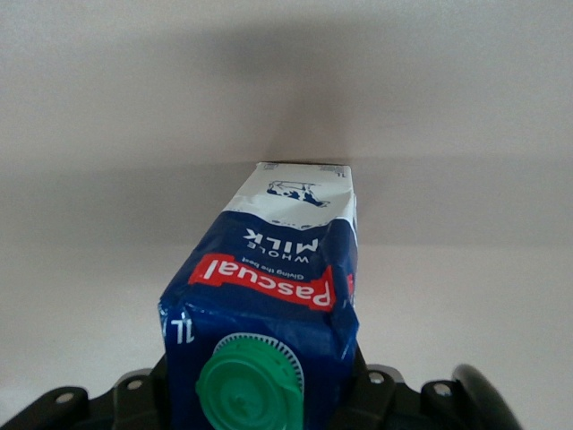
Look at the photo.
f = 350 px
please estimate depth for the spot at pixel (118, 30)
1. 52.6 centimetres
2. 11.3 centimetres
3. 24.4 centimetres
3. 24.4 centimetres
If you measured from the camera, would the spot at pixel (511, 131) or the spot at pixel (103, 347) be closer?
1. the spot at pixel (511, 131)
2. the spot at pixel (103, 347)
1. the spot at pixel (511, 131)
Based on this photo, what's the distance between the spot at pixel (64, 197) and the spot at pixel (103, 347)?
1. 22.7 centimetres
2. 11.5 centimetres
1. 22.7 centimetres
